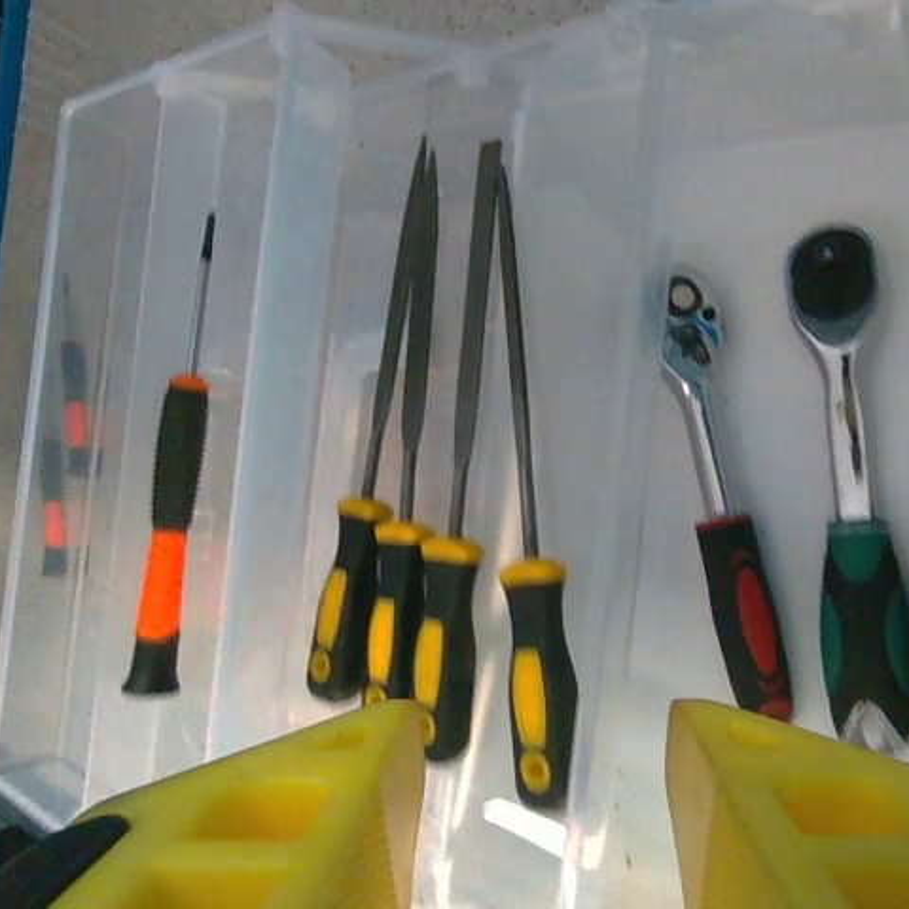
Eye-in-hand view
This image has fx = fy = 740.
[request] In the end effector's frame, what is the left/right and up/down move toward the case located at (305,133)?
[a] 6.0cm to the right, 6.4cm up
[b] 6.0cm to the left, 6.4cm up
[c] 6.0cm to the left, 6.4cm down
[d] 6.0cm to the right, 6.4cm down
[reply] [b]
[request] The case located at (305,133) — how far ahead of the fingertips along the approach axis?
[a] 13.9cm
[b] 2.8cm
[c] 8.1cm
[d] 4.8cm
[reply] [a]
